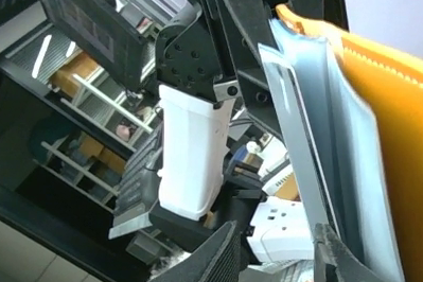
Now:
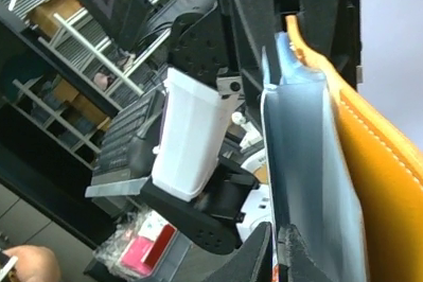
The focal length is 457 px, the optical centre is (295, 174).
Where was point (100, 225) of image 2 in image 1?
[135, 272]
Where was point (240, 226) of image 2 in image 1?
[251, 240]
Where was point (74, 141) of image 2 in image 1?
[104, 194]
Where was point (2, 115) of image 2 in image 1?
[34, 177]
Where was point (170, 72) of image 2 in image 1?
[161, 90]
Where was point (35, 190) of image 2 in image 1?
[71, 245]
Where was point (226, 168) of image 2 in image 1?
[233, 184]
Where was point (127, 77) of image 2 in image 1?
[147, 126]
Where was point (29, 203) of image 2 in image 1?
[66, 258]
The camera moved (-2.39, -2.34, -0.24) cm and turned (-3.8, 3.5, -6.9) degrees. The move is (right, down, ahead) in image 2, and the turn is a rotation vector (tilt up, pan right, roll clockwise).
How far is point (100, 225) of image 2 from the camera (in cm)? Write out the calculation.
In image 1: (135, 272)
Lens distortion: small
With the camera's turn undone = (135, 272) rotated by (3.8, -3.5, 6.9) degrees = (96, 221)
Parallax in x = 96 − 100 = -4 px, too small to triangulate
Depth by eye ≈ 402.9 cm
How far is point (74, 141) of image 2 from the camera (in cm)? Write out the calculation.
In image 1: (104, 194)
Lens distortion: small
With the camera's turn undone = (104, 194) rotated by (3.8, -3.5, 6.9) degrees = (71, 138)
Parallax in x = 71 − 74 = -3 px, too small to triangulate
Depth by eye ≈ 418.2 cm
